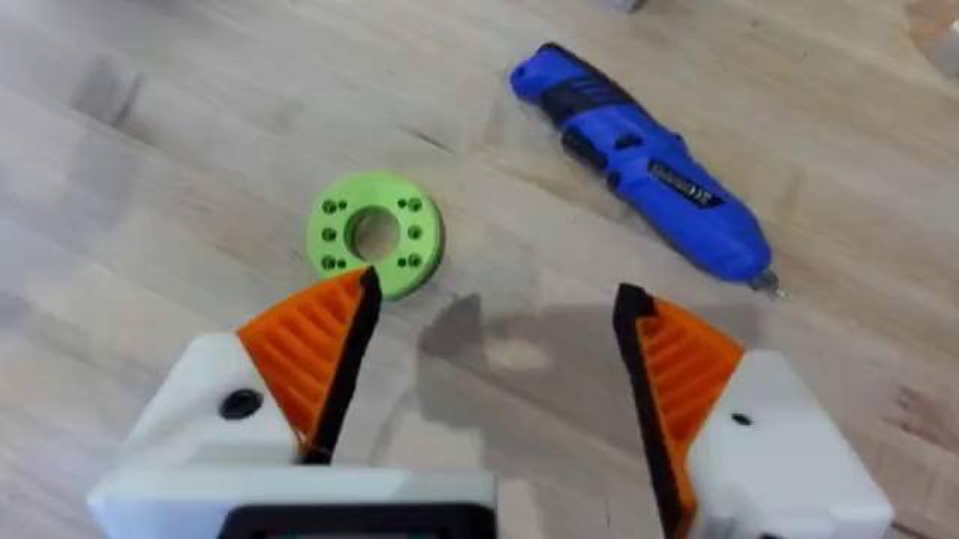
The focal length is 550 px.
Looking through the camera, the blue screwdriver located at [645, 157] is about 338 mm away.
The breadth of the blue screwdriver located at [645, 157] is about 52 mm.
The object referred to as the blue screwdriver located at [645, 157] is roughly 220 mm long.
